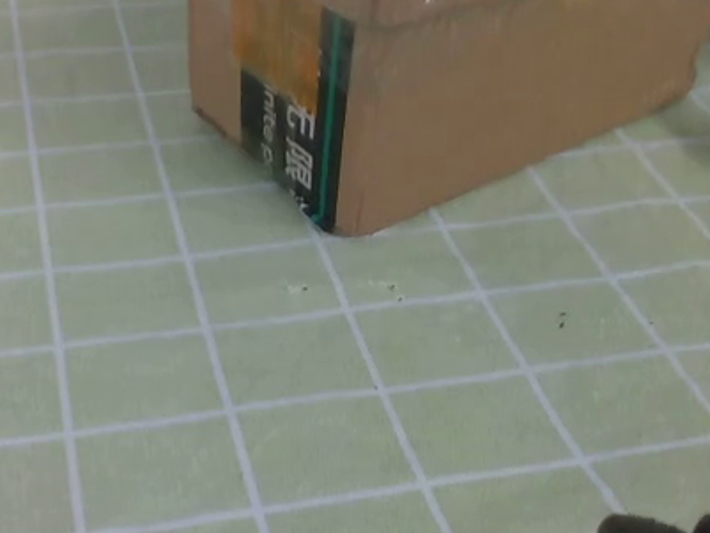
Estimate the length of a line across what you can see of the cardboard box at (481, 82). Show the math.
Actual size: about 21.2 cm
Edge pixels: (192, 82), (691, 82)
Apparent size = 691 - 192 = 499 px
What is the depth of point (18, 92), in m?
0.46
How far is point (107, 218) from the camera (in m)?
0.39
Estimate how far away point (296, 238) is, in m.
0.39
